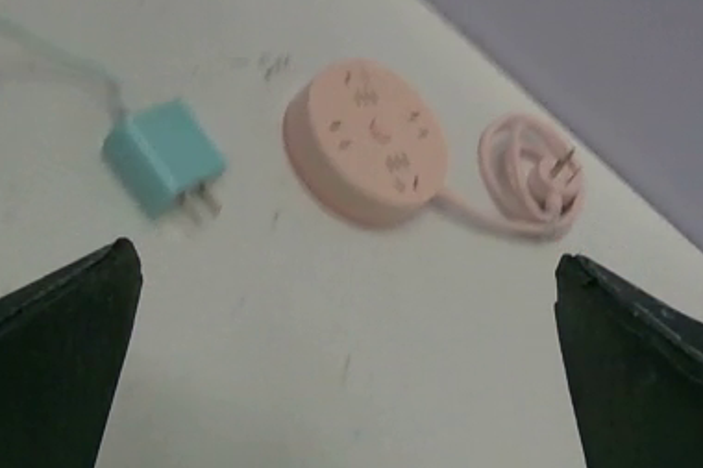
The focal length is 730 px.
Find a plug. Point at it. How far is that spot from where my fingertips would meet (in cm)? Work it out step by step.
Where the fingertips would meet: pixel (345, 266), depth ≈ 14.9 cm
Plug: pixel (158, 148), depth ≈ 33.7 cm
Forward = object depth - fingertip depth = 33.7 - 14.9 = 18.8 cm
Right of the fingertips ≈ -9.5 cm
Down from the fingertips ≈ -3.2 cm
Straight-line distance = √(forward² + right² + down²) = √(18.8² + (-9.5)² + (-3.2)²) = 21.3 cm
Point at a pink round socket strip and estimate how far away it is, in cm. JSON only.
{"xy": [367, 143], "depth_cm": 41.9}
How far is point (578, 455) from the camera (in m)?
0.44
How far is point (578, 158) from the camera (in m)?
0.55
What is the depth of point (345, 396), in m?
0.36
